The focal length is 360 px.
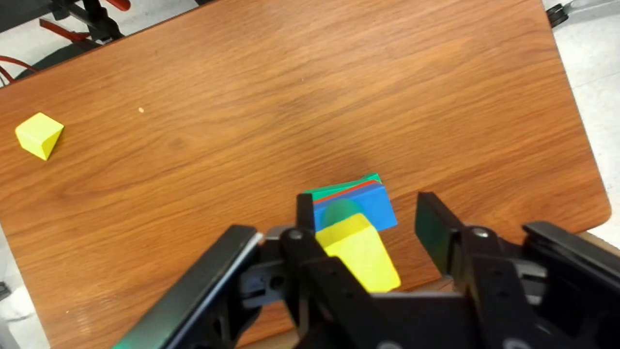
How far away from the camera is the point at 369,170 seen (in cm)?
35.7

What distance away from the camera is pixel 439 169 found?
35.4 cm

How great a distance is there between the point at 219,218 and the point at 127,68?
0.176m

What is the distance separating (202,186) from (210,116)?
72mm

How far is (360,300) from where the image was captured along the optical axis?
3.22 inches

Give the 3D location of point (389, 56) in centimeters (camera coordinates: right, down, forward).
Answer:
(7.8, -11.6, 34.9)

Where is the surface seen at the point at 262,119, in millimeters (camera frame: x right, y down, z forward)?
(-47, -56, 357)

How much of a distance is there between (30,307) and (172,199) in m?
1.149

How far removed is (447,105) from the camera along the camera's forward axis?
0.350m

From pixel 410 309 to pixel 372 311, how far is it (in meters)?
0.016

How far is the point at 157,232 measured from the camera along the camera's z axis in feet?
1.206

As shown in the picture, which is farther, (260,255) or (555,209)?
(555,209)

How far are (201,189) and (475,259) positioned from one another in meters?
0.307

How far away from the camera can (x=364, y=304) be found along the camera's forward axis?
80mm

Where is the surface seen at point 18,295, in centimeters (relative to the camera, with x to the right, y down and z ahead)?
(-93.0, 38.6, 113.5)

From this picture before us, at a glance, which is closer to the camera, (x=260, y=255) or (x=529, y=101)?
(x=260, y=255)

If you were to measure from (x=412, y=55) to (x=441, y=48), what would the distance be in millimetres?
29

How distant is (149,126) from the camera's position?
1.182ft

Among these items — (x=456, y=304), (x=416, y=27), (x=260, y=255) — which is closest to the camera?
(x=456, y=304)

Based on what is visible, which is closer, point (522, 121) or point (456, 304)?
point (456, 304)

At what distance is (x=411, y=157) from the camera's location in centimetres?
35.5

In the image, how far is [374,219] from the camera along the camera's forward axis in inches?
9.51

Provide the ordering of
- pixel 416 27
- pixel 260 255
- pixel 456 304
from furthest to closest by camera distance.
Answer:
1. pixel 416 27
2. pixel 260 255
3. pixel 456 304
